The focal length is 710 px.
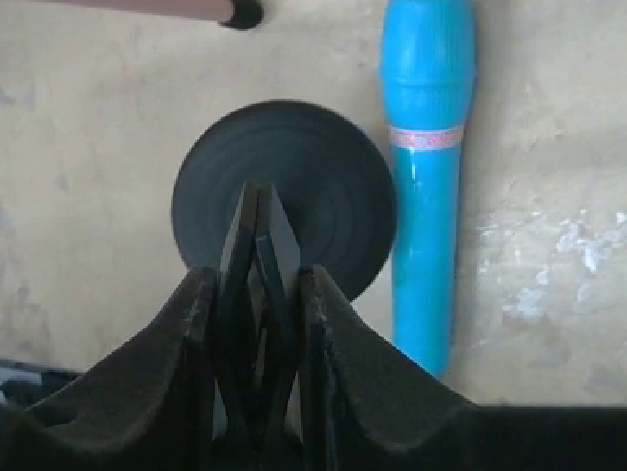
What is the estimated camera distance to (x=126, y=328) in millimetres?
584

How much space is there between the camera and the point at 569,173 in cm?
34.2

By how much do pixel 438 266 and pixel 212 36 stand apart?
0.20 meters

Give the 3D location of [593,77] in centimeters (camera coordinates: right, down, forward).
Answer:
(12.4, -7.1, 32.1)

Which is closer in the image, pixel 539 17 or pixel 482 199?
pixel 539 17

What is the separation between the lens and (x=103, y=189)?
53.8 centimetres

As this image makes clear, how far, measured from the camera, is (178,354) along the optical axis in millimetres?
94

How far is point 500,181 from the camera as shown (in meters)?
0.36

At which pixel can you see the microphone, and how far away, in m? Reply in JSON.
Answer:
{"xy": [425, 176], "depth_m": 0.345}

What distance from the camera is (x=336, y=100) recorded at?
0.40 m

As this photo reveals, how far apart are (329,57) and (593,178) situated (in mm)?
150

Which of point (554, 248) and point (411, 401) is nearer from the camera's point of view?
point (411, 401)

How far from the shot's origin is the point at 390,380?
0.287 feet

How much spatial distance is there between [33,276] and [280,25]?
0.37 metres

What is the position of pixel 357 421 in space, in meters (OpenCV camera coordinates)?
(0.004, 0.018, 0.071)

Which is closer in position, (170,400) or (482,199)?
(170,400)

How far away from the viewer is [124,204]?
53.1 centimetres

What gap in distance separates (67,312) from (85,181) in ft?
0.47
